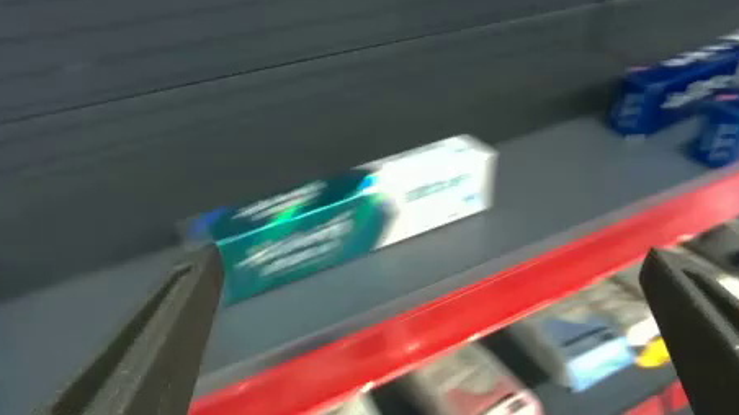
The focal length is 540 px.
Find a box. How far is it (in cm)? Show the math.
Pixel: (306, 229)
Opposite edges: (335, 177), (361, 255)
Apparent size = √((361 − 335)² + (255 − 177)²) = 82 px
Real size ≈ 5.7 cm
Distance = focal length × real size ÷ apparent size = 540 × 5.7 ÷ 82 = 37.5 cm
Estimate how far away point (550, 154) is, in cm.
48.3
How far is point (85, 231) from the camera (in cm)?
43.6
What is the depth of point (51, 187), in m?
0.47
